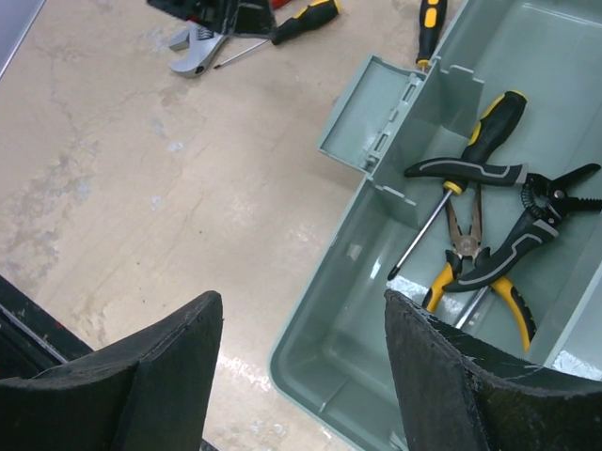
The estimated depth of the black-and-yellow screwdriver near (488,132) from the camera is 35.1 centimeters.
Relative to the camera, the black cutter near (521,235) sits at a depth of 32.9 centimeters.
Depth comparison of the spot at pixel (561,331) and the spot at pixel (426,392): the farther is the spot at pixel (561,331).
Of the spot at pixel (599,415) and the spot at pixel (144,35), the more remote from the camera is the spot at pixel (144,35).
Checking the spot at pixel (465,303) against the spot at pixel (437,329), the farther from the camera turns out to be the spot at pixel (465,303).
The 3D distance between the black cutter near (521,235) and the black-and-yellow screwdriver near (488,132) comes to 9.4 centimeters.
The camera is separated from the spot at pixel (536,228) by 32.7 centimeters.
